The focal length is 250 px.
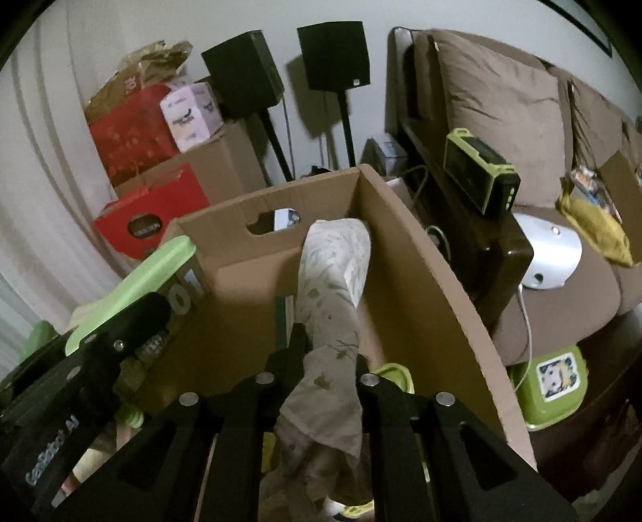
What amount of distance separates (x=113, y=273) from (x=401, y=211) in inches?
25.59

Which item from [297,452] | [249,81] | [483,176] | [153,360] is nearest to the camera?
[297,452]

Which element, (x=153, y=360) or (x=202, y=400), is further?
(x=153, y=360)

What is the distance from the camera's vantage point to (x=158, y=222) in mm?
510

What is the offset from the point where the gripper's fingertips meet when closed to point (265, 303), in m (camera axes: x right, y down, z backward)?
(-0.054, 0.004, -0.131)

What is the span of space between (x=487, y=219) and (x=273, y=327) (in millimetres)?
336

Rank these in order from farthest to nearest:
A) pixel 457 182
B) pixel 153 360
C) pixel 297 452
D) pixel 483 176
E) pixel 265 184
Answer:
pixel 265 184, pixel 457 182, pixel 483 176, pixel 153 360, pixel 297 452

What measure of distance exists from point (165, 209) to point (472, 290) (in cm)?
64.1

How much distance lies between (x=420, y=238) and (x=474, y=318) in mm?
69

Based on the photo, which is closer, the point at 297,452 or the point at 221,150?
the point at 297,452

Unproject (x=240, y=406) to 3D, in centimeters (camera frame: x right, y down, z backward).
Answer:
(-2.3, 4.3, -6.5)

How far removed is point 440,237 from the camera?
42.1 centimetres

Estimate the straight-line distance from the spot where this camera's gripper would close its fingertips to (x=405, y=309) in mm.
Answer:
110

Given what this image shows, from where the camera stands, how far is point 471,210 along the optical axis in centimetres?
32.7

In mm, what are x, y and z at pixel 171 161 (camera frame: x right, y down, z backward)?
(-348, -255, -490)

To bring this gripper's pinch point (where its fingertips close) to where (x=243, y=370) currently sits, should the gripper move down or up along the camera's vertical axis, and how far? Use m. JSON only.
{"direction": "down", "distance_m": 0.062}

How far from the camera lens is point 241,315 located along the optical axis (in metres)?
0.256

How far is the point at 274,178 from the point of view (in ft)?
3.136

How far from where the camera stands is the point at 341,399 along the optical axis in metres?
0.065

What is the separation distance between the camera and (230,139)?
529mm

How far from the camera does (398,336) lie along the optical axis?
20.5 cm

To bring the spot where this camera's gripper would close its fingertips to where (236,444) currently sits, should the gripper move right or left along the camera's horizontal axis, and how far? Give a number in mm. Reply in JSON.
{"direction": "left", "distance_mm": 21}

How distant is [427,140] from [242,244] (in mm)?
547

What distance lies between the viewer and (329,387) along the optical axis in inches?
2.71

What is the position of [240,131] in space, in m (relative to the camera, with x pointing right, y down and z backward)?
(-0.208, -0.376, -0.597)

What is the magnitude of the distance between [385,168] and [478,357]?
0.695 meters
